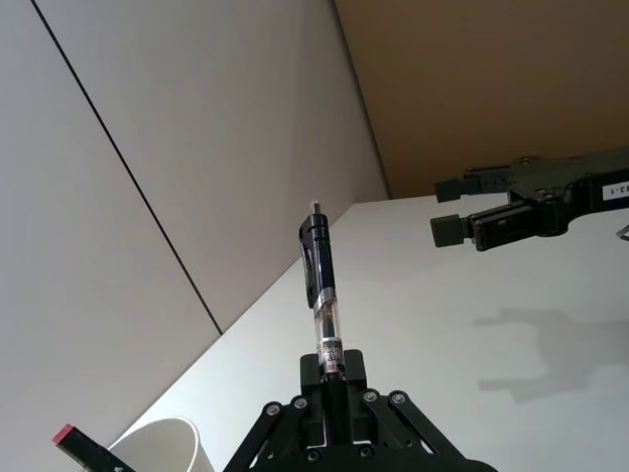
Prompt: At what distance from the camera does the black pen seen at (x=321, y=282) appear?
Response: Maybe 182 millimetres.

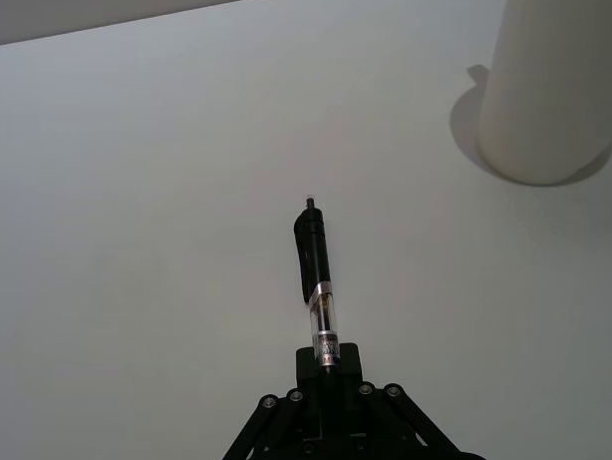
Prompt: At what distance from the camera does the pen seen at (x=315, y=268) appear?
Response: Maybe 181 millimetres.

